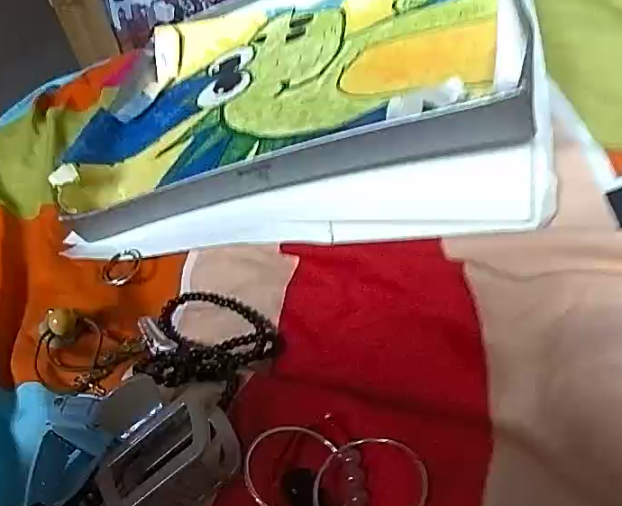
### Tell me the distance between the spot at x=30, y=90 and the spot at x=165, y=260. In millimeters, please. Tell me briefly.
Straight line: 2353 mm.

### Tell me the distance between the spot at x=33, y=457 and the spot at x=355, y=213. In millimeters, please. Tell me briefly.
Straight line: 230 mm.

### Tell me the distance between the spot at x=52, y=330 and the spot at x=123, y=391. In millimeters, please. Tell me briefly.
Straight line: 131 mm.

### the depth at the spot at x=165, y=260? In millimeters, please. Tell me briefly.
I'd say 388 mm.

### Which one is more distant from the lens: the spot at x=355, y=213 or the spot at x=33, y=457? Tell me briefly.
The spot at x=355, y=213 is the farther one.

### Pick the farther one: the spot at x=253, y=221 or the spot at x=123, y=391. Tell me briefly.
It would be the spot at x=253, y=221.

